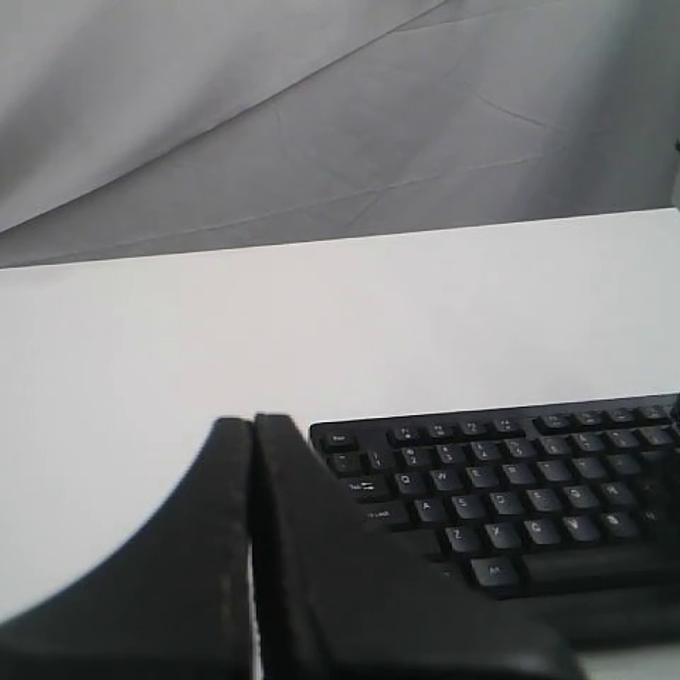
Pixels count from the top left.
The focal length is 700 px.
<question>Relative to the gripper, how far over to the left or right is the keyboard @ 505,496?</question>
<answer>5.0 inches right</answer>
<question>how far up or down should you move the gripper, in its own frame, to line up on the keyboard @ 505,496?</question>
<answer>5.4 inches down</answer>
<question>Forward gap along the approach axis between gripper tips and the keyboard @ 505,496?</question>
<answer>approx. 7.6 inches</answer>
